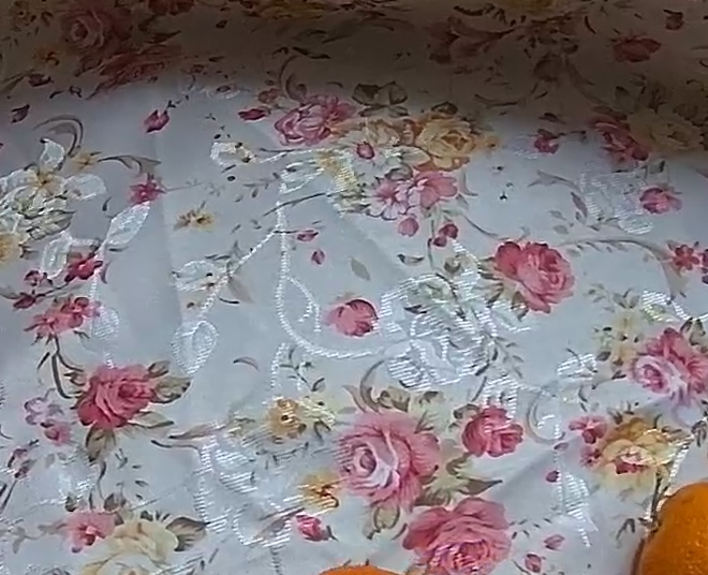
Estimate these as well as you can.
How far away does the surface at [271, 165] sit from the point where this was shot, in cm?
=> 26.6 centimetres
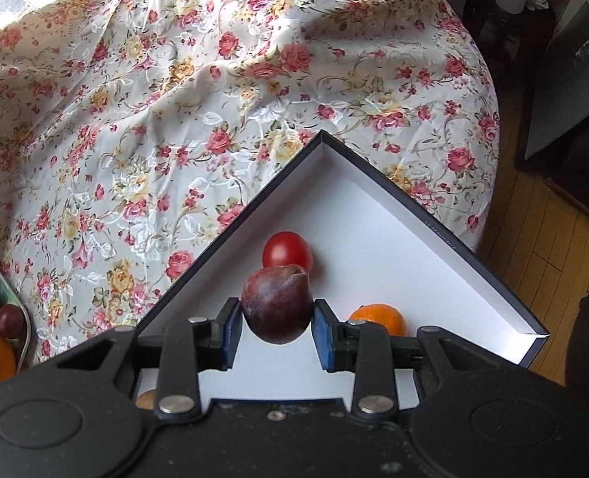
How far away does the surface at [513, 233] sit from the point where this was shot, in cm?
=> 61.0 centimetres
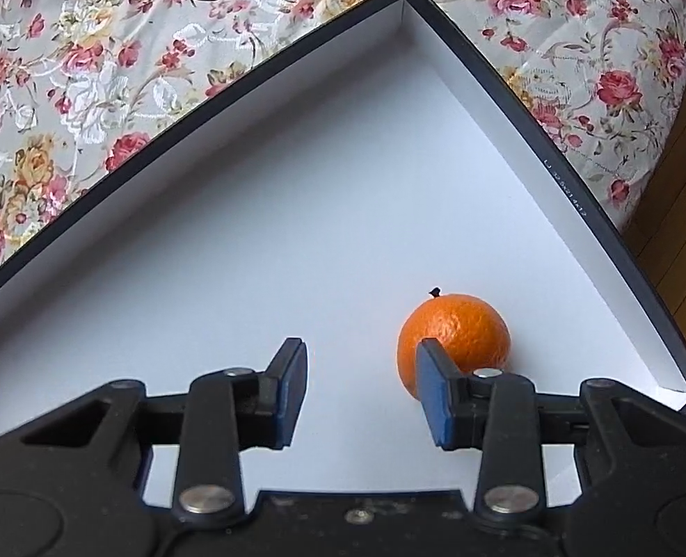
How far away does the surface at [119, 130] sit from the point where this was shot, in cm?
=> 22.8 centimetres
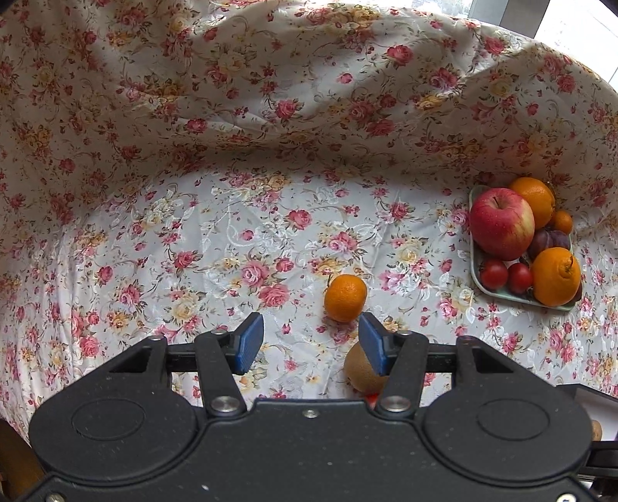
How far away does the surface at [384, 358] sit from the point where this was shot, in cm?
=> 9.7 centimetres
